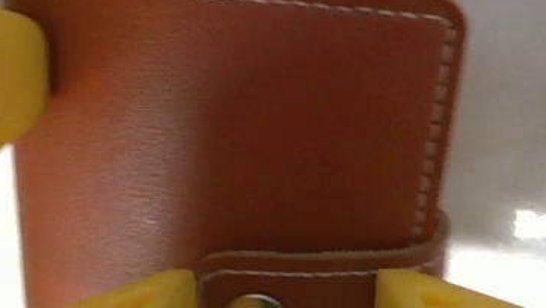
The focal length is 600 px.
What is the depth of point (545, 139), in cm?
10.1
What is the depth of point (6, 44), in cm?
8.6
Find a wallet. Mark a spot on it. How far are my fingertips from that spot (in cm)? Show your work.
Where the fingertips would meet: pixel (286, 297), depth ≈ 9.3 cm
Wallet: pixel (243, 127), depth ≈ 8.9 cm
Forward = object depth - fingertip depth = 8.9 - 9.3 = -0.4 cm
Right of the fingertips ≈ -0.6 cm
Down from the fingertips ≈ -2.7 cm
Distance = √(forward² + right² + down²) = √((-0.4)² + (-0.6)² + (-2.7)²) = 2.8 cm
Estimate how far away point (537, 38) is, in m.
0.097
